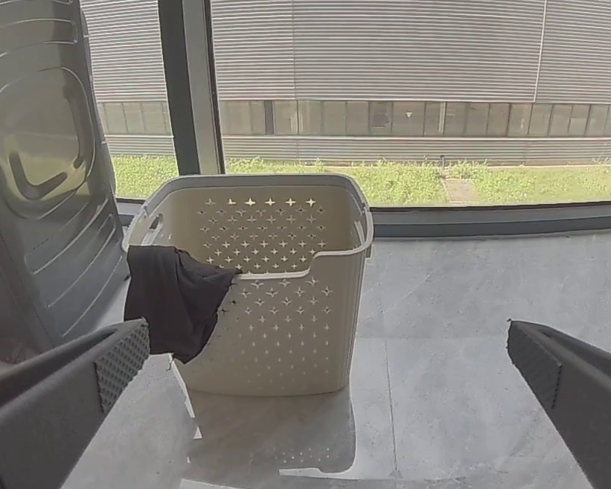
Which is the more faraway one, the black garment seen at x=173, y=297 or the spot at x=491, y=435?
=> the spot at x=491, y=435
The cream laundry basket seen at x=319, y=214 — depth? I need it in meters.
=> 0.78 metres
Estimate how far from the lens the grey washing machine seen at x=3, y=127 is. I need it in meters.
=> 0.53 metres
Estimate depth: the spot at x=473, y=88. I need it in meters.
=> 0.92 metres
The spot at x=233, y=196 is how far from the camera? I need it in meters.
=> 0.76 metres
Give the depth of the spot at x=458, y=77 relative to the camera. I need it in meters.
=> 0.90 metres
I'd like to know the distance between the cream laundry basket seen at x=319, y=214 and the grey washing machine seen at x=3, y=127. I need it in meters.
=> 0.60 metres
